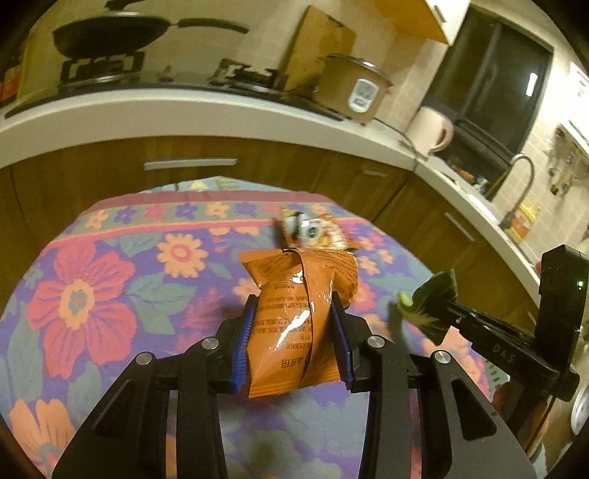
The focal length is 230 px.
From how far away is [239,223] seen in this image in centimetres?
25.7

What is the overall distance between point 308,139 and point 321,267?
0.327 m

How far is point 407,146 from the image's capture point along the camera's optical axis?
33.73 inches

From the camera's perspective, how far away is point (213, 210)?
10.15 inches

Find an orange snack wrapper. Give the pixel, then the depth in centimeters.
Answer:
[294, 313], 10.0 centimeters

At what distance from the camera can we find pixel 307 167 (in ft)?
1.474

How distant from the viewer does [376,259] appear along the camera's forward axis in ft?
0.981

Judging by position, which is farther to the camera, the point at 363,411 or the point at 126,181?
the point at 126,181

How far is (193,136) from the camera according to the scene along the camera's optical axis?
265 mm

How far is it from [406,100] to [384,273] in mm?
1227

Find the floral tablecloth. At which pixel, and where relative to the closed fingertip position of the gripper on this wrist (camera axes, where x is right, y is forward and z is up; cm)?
(110, 295), offset (-15.2, 0.8, -0.8)

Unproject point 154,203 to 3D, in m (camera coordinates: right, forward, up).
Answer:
(-0.165, 0.229, 0.048)

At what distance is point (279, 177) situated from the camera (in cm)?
42.7

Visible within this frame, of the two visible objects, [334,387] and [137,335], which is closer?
[137,335]

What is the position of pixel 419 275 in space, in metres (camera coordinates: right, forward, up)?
(0.193, 0.309, -0.048)

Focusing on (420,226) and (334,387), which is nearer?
(334,387)

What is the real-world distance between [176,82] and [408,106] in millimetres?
1272

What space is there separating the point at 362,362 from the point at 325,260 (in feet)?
0.211

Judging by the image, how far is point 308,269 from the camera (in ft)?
0.382
